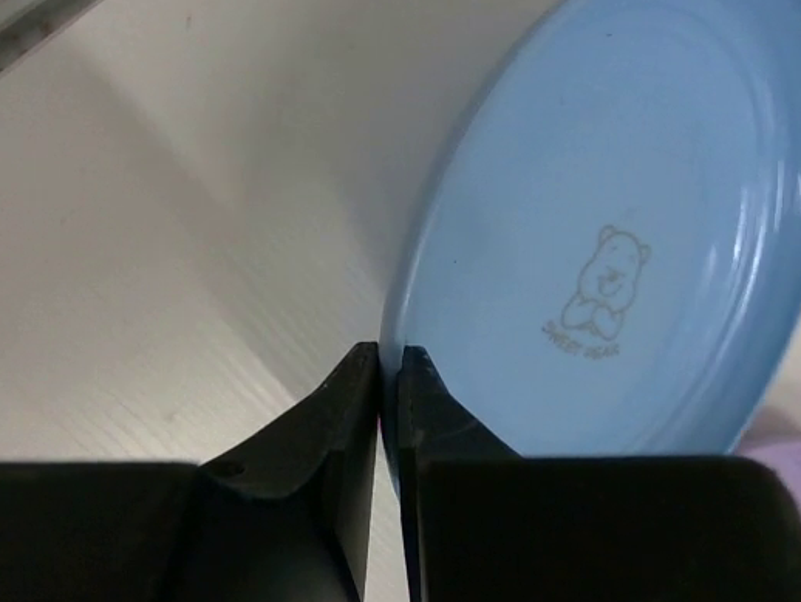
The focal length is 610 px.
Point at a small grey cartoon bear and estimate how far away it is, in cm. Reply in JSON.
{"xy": [602, 297], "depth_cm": 19.4}
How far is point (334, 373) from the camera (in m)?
0.118
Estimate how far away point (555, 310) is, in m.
0.184
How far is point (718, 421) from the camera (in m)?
0.231
